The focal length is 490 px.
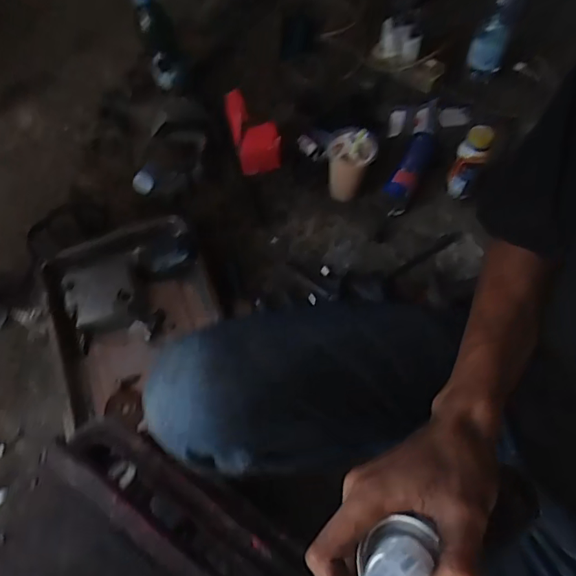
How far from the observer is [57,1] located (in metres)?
1.177

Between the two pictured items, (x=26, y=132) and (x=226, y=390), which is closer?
(x=226, y=390)

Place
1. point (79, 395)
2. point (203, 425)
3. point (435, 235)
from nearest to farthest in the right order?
point (203, 425), point (79, 395), point (435, 235)

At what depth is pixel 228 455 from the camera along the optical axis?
357mm

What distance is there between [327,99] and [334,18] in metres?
0.185

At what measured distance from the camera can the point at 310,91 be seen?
97.8cm

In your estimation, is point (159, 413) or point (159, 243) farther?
point (159, 243)

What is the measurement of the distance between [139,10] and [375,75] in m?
0.457

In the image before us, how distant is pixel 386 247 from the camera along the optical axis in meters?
0.855

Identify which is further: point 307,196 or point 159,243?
point 307,196

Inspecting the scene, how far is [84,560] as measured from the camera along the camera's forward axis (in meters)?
0.429

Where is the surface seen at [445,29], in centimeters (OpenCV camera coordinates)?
(30.2, -49.6, 94.1)

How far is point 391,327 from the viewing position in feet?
1.465

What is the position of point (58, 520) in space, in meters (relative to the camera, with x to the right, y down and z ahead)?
(-0.207, 0.210, 0.442)

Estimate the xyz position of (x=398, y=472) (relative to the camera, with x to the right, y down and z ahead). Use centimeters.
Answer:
(6.7, 11.1, 29.6)

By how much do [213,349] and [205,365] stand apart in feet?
0.048

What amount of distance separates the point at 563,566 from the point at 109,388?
645 millimetres

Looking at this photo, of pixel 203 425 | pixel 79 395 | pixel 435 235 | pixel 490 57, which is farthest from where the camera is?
pixel 490 57

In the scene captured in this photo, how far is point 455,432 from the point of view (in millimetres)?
314

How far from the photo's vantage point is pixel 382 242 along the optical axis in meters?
0.857

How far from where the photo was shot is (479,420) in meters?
0.327

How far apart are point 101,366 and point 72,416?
9.5 cm

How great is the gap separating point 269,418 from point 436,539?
5.57 inches
